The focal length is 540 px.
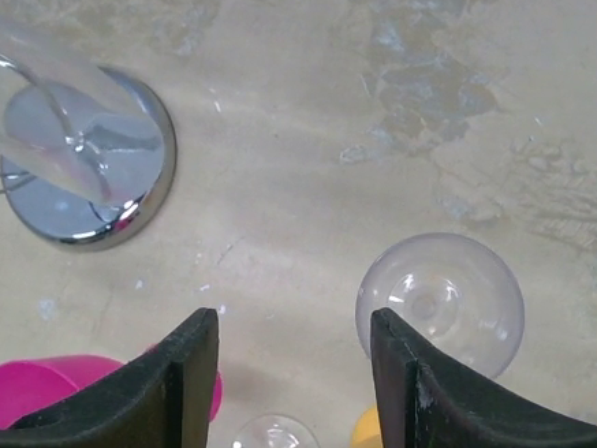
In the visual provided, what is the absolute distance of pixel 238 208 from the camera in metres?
0.410

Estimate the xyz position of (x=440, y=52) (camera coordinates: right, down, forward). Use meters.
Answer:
(0.103, -0.123, 0.395)

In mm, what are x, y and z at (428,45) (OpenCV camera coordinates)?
(94, -129, 398)

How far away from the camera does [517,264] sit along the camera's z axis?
0.366 meters

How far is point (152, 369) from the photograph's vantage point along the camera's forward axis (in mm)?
97

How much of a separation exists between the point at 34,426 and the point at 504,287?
13.59 inches

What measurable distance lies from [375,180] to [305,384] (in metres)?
0.156

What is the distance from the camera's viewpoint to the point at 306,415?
1.245ft

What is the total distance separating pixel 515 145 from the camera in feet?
1.234

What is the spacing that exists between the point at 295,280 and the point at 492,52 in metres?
0.215

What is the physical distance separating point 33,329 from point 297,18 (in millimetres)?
325

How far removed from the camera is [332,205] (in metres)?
0.396

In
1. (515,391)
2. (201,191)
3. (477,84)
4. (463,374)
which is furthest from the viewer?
(201,191)

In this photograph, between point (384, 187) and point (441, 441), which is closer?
point (441, 441)

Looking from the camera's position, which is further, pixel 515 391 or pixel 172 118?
pixel 172 118

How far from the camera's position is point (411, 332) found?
120mm

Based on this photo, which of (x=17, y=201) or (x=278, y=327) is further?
(x=17, y=201)

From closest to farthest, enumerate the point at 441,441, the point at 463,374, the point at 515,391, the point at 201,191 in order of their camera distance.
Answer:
the point at 441,441
the point at 463,374
the point at 515,391
the point at 201,191

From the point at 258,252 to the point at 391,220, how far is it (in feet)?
0.329

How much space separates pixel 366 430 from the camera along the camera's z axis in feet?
1.164

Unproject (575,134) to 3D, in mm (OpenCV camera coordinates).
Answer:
(190, -61, 370)

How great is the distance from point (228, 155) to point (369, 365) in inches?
7.46

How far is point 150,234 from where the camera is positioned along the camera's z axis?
1.381ft
